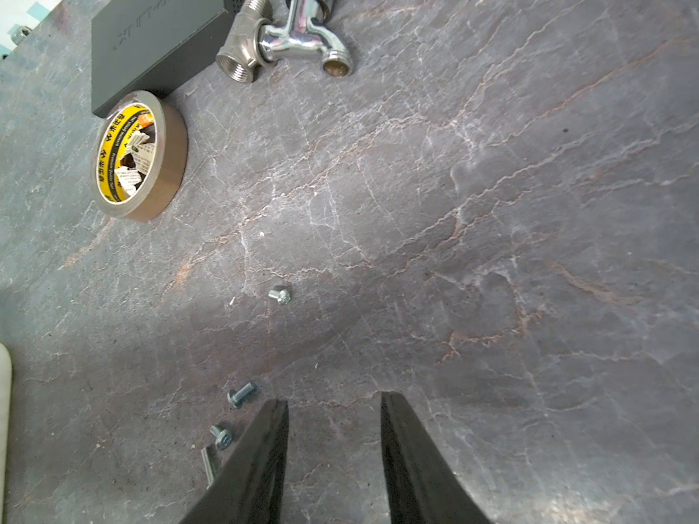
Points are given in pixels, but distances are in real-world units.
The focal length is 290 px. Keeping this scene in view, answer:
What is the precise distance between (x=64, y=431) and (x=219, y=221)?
23.8 centimetres

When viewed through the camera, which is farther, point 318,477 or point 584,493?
point 318,477

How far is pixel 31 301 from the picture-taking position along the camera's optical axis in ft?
0.997

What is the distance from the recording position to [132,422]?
22.3 centimetres

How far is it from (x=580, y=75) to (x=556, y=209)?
5.9cm

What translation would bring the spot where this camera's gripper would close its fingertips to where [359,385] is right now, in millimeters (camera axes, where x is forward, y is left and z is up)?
(64, -10, -14)

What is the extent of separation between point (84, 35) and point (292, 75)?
33.5cm

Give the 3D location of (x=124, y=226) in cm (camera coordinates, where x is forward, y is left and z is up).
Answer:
(25.5, 20.5, 3.0)

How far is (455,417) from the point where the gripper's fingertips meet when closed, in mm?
73

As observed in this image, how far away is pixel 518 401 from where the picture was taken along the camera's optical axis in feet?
0.439

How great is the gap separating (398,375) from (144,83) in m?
0.290

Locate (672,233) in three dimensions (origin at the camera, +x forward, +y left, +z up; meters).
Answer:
(0.121, -0.126, 0.010)

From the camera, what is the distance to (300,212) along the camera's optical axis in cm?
18.6

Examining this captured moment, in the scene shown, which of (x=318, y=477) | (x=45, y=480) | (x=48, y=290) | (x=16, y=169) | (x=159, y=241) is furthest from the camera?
(x=16, y=169)

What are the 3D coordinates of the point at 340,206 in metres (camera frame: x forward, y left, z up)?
(0.176, 0.006, 0.031)

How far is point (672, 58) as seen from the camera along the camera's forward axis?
12.6 cm

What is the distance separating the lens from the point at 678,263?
0.120 meters

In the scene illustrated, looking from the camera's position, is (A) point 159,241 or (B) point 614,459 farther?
(A) point 159,241

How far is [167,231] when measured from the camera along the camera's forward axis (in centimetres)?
23.2

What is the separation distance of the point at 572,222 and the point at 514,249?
0.081 ft

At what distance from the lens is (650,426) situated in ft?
0.388

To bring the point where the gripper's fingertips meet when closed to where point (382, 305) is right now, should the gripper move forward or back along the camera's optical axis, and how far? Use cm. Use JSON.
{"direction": "forward", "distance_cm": 6.4}

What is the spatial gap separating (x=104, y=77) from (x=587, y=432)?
0.406 m

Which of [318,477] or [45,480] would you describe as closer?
[318,477]

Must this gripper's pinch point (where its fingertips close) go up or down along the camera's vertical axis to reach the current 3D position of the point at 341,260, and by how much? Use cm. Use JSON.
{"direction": "up", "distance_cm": 4.9}

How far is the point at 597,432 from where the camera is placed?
124mm

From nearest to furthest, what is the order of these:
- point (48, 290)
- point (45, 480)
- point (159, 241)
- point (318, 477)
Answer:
1. point (318, 477)
2. point (159, 241)
3. point (45, 480)
4. point (48, 290)
